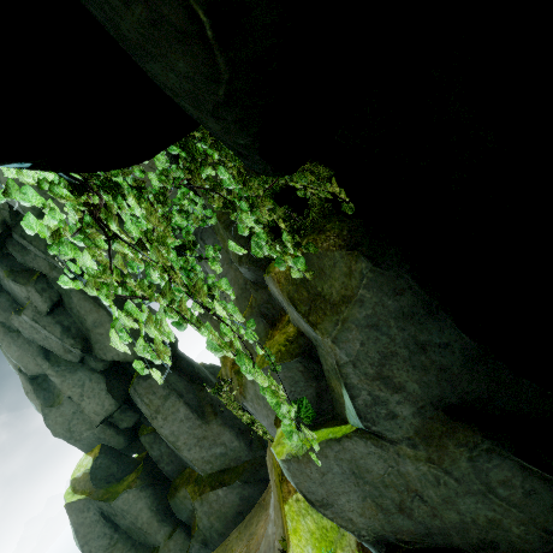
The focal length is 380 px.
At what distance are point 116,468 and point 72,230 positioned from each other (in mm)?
17162

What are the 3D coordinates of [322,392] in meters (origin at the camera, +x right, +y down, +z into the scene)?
(0.63, 1.61, 5.28)

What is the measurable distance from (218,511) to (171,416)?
3.98 meters

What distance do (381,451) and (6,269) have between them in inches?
630

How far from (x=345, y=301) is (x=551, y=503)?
9.47 ft

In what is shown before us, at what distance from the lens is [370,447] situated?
15.1 ft

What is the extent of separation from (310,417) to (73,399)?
1608cm

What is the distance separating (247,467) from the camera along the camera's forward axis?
14120mm

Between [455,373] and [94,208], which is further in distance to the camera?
[455,373]

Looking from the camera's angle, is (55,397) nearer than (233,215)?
No

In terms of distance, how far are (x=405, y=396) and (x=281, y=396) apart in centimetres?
195

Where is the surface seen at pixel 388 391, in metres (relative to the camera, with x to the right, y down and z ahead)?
(1.27, 1.32, 4.44)

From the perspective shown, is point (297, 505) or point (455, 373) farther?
point (297, 505)

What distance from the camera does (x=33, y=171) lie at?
9.38 ft

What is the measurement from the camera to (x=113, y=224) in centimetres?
296

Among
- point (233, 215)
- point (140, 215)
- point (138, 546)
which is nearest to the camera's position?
point (140, 215)

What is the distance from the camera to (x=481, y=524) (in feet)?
14.0

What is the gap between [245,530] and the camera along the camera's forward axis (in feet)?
41.3

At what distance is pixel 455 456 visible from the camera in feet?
13.8

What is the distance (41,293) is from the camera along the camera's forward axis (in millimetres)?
14246

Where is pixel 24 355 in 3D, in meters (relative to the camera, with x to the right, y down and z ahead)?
(-11.00, 3.44, 15.64)

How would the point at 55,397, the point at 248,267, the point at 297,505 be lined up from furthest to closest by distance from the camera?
the point at 55,397
the point at 297,505
the point at 248,267

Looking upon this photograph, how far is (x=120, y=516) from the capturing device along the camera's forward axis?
575 inches
